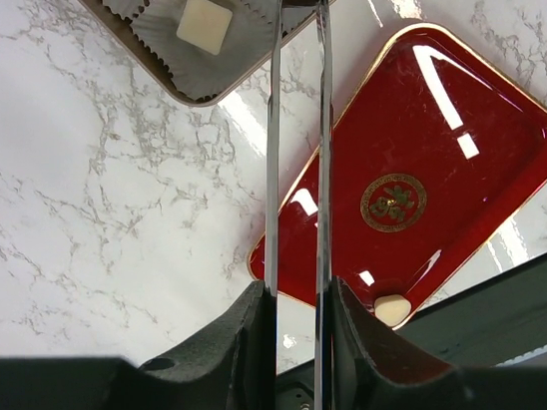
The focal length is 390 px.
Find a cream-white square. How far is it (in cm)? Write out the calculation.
Pixel: (204, 23)
Opposite edges: (183, 14), (225, 33)
Size in pixels = sqrt((225 - 183)^2 + (33 - 14)^2) = 46 px
Actual size ≈ 2.6 cm
Distance = focal length * actual size / size in pixels = 390 * 2.6 / 46 = 22.0 cm
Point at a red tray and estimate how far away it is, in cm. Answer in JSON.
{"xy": [443, 148], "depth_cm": 30.1}
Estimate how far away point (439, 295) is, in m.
0.39
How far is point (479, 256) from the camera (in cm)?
36.3
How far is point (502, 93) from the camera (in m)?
0.28
